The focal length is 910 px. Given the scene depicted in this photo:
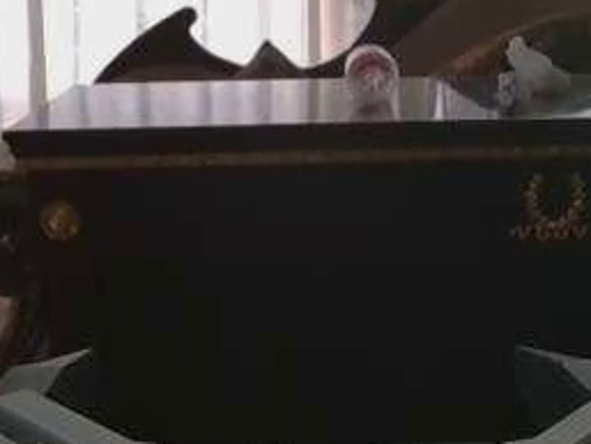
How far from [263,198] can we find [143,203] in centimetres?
12.3

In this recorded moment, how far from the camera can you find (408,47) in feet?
8.321

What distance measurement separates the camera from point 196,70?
2.491 meters

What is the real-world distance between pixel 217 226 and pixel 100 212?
12.1 centimetres

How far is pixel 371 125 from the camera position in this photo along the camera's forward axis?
91.2 cm

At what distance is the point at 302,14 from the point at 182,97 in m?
2.080

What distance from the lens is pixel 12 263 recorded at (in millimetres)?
1691

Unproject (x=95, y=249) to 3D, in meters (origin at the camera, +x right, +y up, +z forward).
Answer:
(-0.208, -0.027, 0.934)

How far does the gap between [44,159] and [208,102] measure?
0.267 meters

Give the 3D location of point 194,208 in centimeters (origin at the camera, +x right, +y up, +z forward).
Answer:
(-10.5, 1.6, 93.1)

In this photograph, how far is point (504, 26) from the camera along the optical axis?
2.492 meters

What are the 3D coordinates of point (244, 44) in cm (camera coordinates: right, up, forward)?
(-17.8, 61.9, 311.0)

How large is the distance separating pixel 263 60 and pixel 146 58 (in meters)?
0.389

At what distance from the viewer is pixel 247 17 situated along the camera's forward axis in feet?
10.170

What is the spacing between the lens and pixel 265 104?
3.520 feet

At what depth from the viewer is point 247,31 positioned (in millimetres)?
3106

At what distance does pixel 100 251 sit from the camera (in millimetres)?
934
